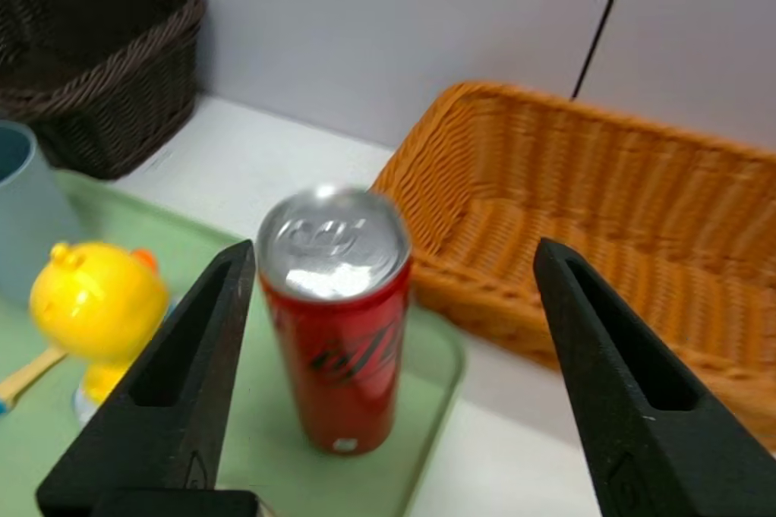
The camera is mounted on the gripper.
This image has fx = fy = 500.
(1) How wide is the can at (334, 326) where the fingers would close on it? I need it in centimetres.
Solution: 4.9 cm
